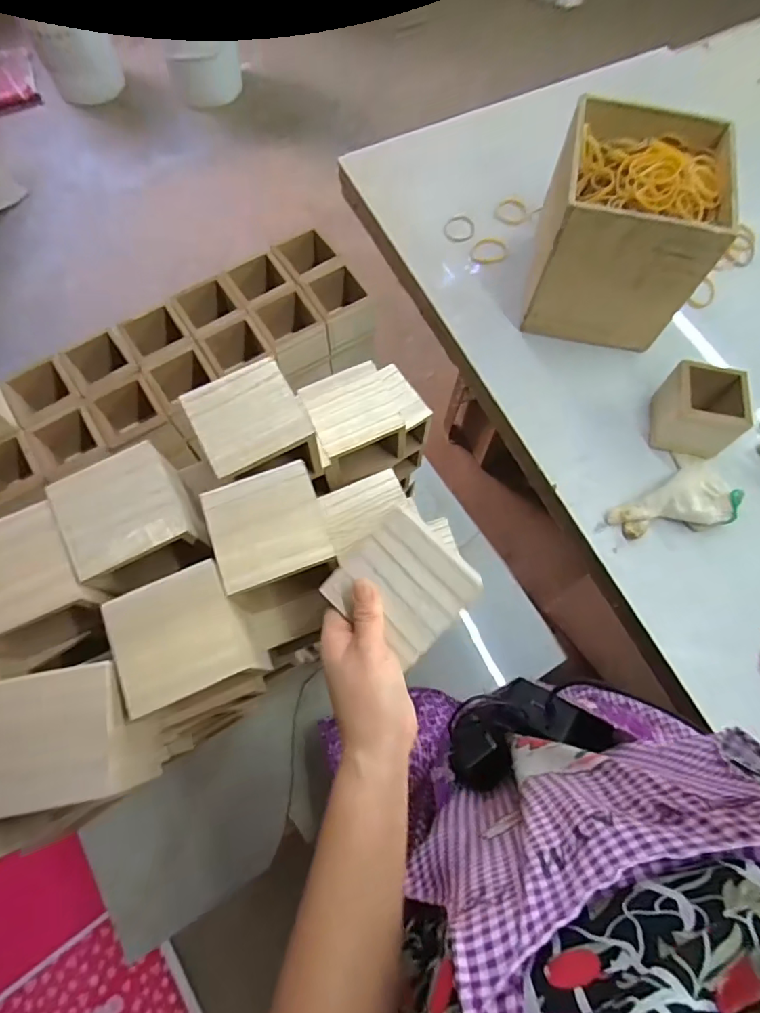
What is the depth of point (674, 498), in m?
0.74
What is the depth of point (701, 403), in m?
0.73
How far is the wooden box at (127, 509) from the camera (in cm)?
45.6
